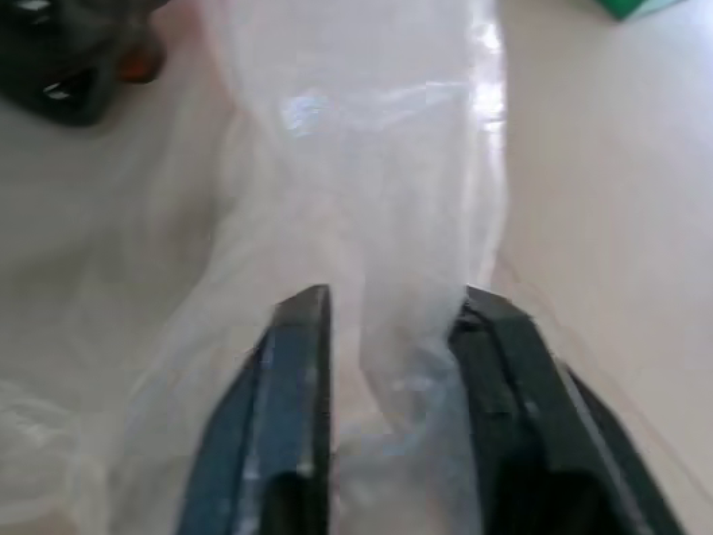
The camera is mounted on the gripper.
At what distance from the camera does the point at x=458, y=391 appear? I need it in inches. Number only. 3.1
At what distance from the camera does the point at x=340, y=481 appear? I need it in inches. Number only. 3.2
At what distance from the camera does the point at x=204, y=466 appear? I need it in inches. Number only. 2.4
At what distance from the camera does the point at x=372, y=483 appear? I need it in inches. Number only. 3.3
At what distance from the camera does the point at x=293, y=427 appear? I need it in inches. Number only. 2.5
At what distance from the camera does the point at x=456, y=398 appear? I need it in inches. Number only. 3.1
